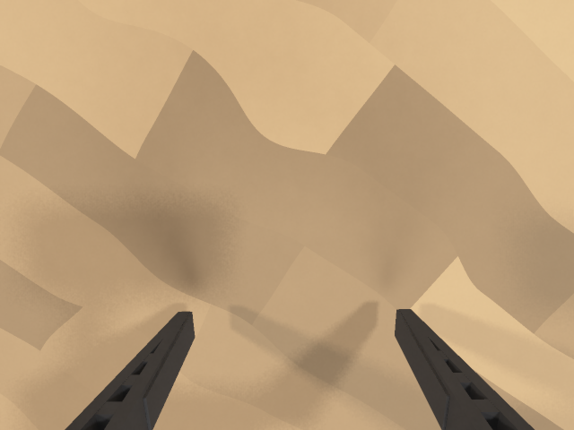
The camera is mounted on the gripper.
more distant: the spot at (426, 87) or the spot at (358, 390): The spot at (358, 390).
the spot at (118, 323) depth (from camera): 135 millimeters.
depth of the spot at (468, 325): 132 millimeters.
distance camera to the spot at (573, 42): 104 millimeters.
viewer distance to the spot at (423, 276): 127 millimeters.
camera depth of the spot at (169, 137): 115 millimeters.
